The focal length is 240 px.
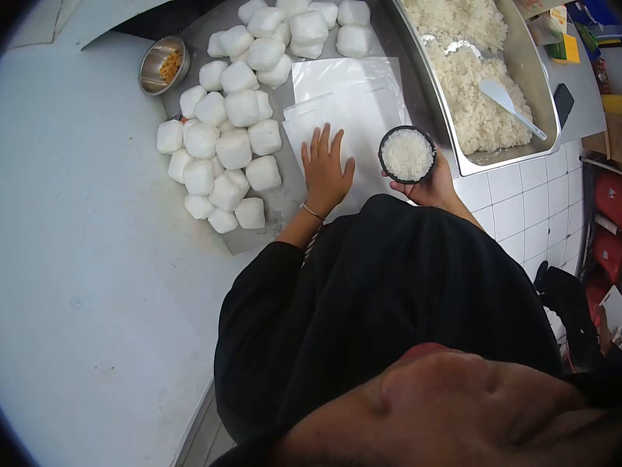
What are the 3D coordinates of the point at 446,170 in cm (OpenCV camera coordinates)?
(22.3, -10.4, 34.1)

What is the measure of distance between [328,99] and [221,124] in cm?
25.1

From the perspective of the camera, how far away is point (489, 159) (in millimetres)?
367

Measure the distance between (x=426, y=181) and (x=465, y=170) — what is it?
0.303 feet

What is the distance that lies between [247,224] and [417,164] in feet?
1.41

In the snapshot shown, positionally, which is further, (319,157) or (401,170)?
(319,157)

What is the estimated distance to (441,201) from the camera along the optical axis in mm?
353

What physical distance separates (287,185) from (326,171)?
6.26 inches

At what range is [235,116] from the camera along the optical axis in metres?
0.45

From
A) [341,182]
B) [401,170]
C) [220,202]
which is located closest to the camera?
[401,170]

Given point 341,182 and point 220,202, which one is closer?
point 341,182

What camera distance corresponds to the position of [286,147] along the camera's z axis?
1.786 feet

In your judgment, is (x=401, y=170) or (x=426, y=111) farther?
(x=426, y=111)

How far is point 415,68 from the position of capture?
16.24 inches

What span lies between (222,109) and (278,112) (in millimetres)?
132

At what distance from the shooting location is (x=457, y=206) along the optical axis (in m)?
0.35

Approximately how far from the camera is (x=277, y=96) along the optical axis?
49.4 cm

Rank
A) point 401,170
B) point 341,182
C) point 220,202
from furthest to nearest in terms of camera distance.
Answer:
point 220,202 → point 341,182 → point 401,170

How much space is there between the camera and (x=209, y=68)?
44.6 cm

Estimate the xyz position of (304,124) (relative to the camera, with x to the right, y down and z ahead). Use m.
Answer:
(-0.017, -0.246, 0.503)

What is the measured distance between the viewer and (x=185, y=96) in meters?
0.46

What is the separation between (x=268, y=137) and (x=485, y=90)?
1.673ft

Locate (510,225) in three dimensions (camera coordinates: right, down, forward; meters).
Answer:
(1.392, -0.054, 1.239)
